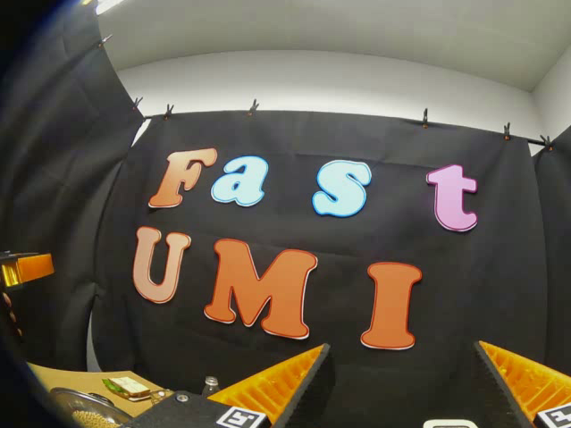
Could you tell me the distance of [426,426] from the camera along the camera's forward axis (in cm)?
42.6

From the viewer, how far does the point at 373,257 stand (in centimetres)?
77.7

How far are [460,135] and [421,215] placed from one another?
46.4 centimetres

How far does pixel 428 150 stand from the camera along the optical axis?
0.914 metres

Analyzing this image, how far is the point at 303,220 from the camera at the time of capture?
87.5 cm

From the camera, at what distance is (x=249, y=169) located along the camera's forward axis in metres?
1.030

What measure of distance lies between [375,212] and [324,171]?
237mm

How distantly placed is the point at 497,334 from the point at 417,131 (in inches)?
34.44

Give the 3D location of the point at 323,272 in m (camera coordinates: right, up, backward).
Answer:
(0.100, -0.187, -0.790)

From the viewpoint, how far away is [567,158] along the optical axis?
61.4 cm

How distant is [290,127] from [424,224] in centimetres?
69.5

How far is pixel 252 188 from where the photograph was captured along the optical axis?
0.978m

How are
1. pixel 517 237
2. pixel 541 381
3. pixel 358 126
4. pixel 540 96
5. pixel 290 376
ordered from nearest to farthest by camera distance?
pixel 541 381
pixel 290 376
pixel 517 237
pixel 358 126
pixel 540 96

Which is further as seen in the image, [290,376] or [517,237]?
[517,237]

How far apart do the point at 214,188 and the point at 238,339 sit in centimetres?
57.3

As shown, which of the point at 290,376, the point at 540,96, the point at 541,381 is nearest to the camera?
the point at 541,381

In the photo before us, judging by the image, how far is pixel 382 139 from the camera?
986 millimetres

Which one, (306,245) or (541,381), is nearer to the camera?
(541,381)

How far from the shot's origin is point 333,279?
778 mm

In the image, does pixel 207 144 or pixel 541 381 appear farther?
pixel 207 144

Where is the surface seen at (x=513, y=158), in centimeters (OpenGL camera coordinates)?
(83.8, 25.9, -81.5)

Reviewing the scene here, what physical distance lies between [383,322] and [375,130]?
782 mm

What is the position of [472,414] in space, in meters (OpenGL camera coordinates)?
(0.453, -0.679, -0.505)
